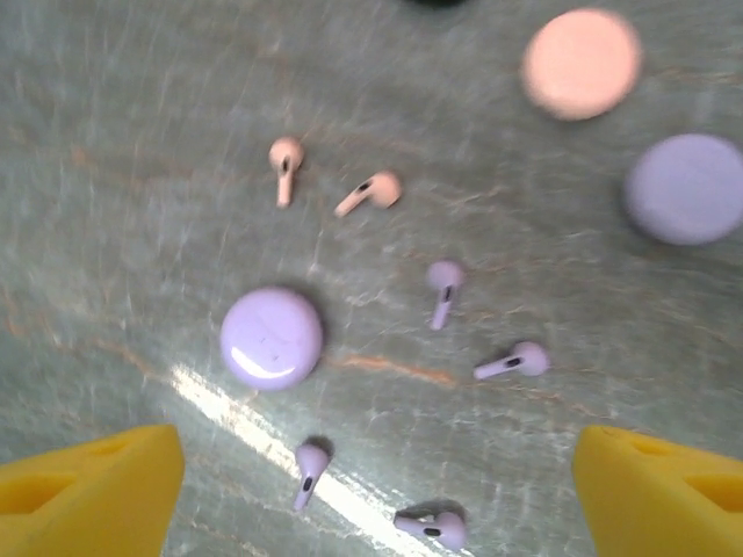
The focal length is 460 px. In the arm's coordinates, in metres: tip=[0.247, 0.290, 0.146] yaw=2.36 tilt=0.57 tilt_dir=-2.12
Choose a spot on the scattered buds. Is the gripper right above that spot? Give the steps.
Scattered buds: pixel (511, 363)
Going straight down, the gripper lands at: (416, 372)
Offset right in the picture ≈ 0.044 m
Offset up in the picture ≈ 0.005 m
Picture right, in the arm's axes = (cos(yaw), sin(yaw)) = (cos(2.36), sin(2.36)) = (-0.710, 0.704)
Picture up, in the arm's axes = (-sin(yaw), cos(yaw)) = (-0.704, -0.710)
Move = offset right × picture right + offset up × picture up = 0.044 × (-0.710, 0.704) + 0.005 × (-0.704, -0.710) = (-0.035, 0.027) m
Goal = tip + move = (0.247, 0.290) + (-0.035, 0.027) = (0.212, 0.317) m
Length of the move = √((-0.035)² + 0.027²) = 0.044 m
Lined up (within 0.02 m)? 0.044 ≥ 0.02, so no
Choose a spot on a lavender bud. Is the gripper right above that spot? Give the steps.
Lavender bud: pixel (308, 464)
Going straight down, the gripper lands at: (416, 372)
Offset right in the picture ≈ -0.050 m
Offset up in the picture ≈ -0.043 m
Picture right, in the arm's axes = (cos(yaw), sin(yaw)) = (cos(2.36), sin(2.36)) = (-0.710, 0.704)
Picture up, in the arm's axes = (-sin(yaw), cos(yaw)) = (-0.704, -0.710)
Move = offset right × picture right + offset up × picture up = -0.050 × (-0.710, 0.704) + (-0.043) × (-0.704, -0.710) = (0.066, -0.005) m
Goal = tip + move = (0.247, 0.290) + (0.066, -0.005) = (0.313, 0.285) m
Length of the move = √(0.066² + (-0.005)²) = 0.066 m
Lined up (within 0.02 m)? 0.066 ≥ 0.02, so no
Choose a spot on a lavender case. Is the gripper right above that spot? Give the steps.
Lavender case: pixel (271, 337)
Going straight down, the gripper lands at: (416, 372)
Offset right in the picture ≈ -0.065 m
Offset up in the picture ≈ 0.017 m
Picture right, in the arm's axes = (cos(yaw), sin(yaw)) = (cos(2.36), sin(2.36)) = (-0.710, 0.704)
Picture up, in the arm's axes = (-sin(yaw), cos(yaw)) = (-0.704, -0.710)
Move = offset right × picture right + offset up × picture up = -0.065 × (-0.710, 0.704) + 0.017 × (-0.704, -0.710) = (0.034, -0.058) m
Goal = tip + move = (0.247, 0.290) + (0.034, -0.058) = (0.281, 0.232) m
Length of the move = √(0.034² + (-0.058)²) = 0.067 m
Lined up (within 0.02 m)? 0.067 ≥ 0.02, so no
